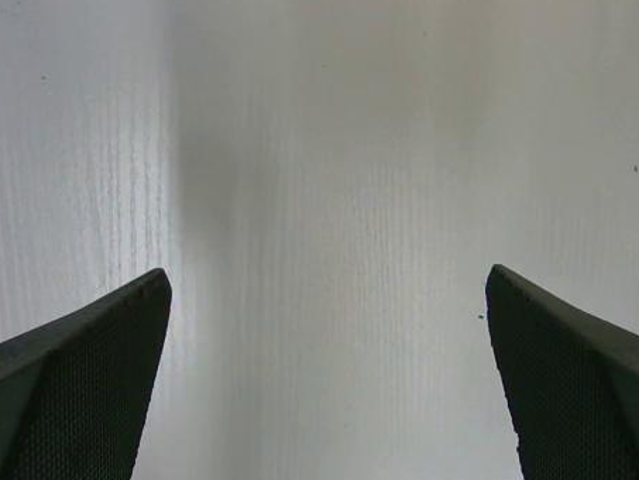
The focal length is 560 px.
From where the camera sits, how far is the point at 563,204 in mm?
295

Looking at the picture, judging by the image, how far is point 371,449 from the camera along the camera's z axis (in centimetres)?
30.4

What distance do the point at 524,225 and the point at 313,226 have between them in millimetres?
114

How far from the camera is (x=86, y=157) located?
0.821ft

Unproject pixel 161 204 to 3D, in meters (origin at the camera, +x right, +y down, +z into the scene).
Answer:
(-0.074, -0.017, 0.260)

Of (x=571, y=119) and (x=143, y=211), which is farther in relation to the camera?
(x=571, y=119)

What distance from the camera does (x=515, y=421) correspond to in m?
0.13

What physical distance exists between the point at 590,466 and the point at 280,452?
228mm

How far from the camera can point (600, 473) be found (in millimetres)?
86

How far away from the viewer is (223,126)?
25.7cm

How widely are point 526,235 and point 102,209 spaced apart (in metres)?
0.21

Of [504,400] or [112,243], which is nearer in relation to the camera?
[112,243]

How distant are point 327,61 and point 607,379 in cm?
21.0

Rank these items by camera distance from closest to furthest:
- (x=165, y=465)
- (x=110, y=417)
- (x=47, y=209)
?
(x=110, y=417)
(x=47, y=209)
(x=165, y=465)

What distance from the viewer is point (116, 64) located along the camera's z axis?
244 mm

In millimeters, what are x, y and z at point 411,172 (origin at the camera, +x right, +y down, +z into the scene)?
(46, -34, 277)

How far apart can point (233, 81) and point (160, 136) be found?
42 mm

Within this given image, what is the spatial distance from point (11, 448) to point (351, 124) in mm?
215

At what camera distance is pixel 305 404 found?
0.29m

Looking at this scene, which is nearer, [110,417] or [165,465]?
[110,417]

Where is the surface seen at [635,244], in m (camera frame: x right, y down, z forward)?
(0.178, 0.003, 0.307)

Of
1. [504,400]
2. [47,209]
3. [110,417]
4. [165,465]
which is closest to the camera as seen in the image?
[110,417]

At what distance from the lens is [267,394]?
0.942 ft
